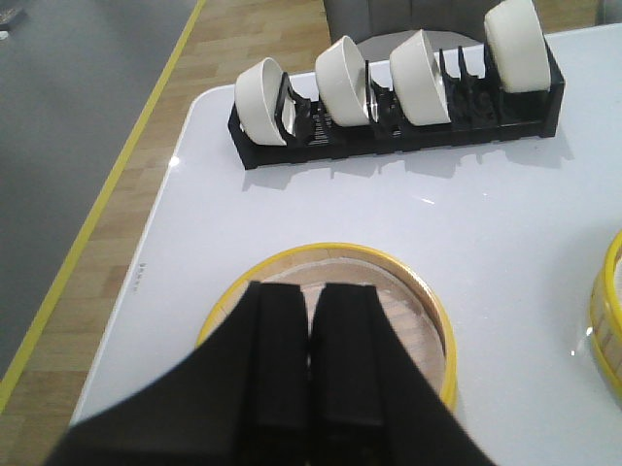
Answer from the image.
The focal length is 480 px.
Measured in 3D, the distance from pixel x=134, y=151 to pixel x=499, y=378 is 2.015 metres.
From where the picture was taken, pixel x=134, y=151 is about 2.140 metres away.
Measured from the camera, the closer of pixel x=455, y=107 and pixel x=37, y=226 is pixel x=455, y=107.
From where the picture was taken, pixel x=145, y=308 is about 0.541 metres away.
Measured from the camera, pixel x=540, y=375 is 0.408 metres away.
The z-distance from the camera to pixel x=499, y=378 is 0.414 metres.
